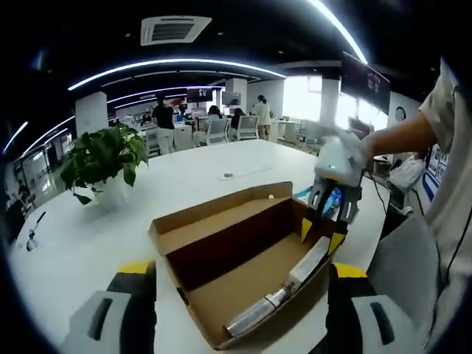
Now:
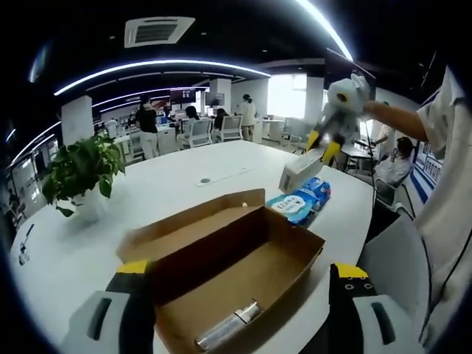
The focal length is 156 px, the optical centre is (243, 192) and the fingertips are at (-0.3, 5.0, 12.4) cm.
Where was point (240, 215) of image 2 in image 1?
[269, 205]
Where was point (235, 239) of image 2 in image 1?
[264, 227]
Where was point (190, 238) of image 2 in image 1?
[219, 226]
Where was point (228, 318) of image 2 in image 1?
[259, 303]
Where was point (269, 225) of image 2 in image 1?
[295, 216]
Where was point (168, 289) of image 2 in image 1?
[197, 274]
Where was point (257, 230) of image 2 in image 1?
[283, 220]
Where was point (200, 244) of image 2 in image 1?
[230, 231]
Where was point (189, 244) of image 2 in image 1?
[219, 231]
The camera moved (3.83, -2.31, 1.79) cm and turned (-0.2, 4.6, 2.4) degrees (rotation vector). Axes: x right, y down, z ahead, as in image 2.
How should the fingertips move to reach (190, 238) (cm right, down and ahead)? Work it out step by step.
Match in image 1: (219, 226)
Lens distortion: too large to triangulate
Estimated depth ≈ 26.2 cm
Right of the camera ≈ -9.5 cm
Down from the camera ≈ 8.3 cm
Offset = (right, down, depth) - fingertips = (-9.5, 8.3, 26.2) - (-0.3, 5.0, 12.4) = (-9.2, 3.3, 13.8) cm
Between the fingers? no
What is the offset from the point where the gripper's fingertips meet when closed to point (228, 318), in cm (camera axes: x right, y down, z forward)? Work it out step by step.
Match in image 1: (259, 303)
Lens distortion: too large to triangulate
Estimated depth ≈ 17.5 cm
Right of the camera ≈ -2.2 cm
Down from the camera ≈ 18.8 cm
Offset = (right, down, depth) - fingertips = (-2.2, 18.8, 17.5) - (-0.3, 5.0, 12.4) = (-1.9, 13.8, 5.1) cm
Between the fingers? no
